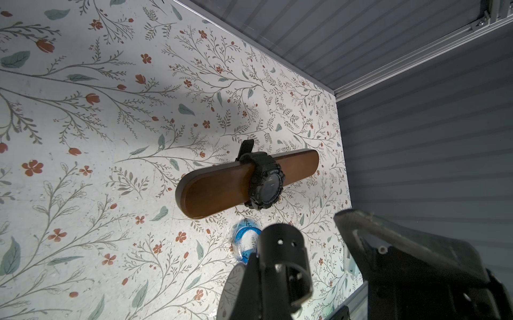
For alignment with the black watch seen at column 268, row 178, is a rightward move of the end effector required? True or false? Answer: true
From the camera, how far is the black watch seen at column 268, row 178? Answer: 210 mm, roughly.
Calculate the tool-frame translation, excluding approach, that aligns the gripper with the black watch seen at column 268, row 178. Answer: Shift 14 mm to the right and 25 mm down.
